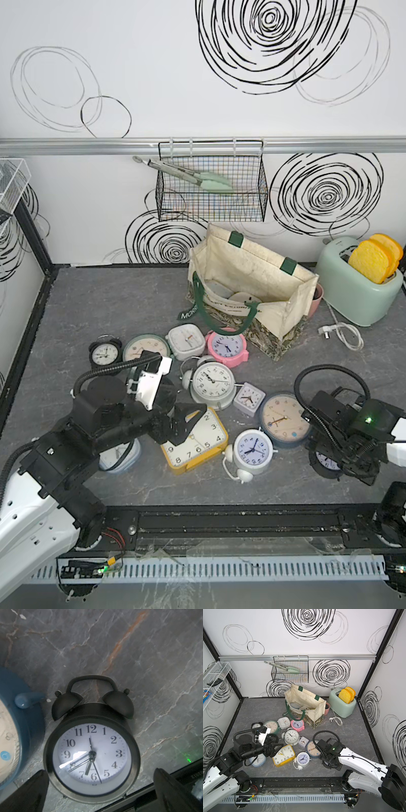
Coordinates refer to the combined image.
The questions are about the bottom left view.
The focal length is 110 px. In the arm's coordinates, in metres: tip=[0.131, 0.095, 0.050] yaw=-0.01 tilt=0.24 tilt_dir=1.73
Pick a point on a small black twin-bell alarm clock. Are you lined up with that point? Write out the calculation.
Small black twin-bell alarm clock: at (91, 753)
Where the gripper would land: (102, 765)
Gap right in the picture ~ -0.010 m
Gap up in the picture ~ 0.012 m
Picture right, in the arm's axes = (cos(yaw), sin(yaw)) = (cos(-0.01), sin(-0.01)) = (1.000, -0.010)
Picture up, in the arm's axes = (-sin(yaw), cos(yaw)) = (0.010, 1.000)
Move = gap right * picture right + gap up * picture up = -0.010 * (1.000, -0.010) + 0.012 * (0.010, 1.000) = (-0.010, 0.012) m
Goal = tip + move = (0.131, 0.095) + (-0.010, 0.012) = (0.121, 0.107) m
Distance to move = sqrt((-0.010)**2 + 0.012**2) = 0.016 m
Lined up (within 0.02 m)? 0.016 < 0.02, so yes
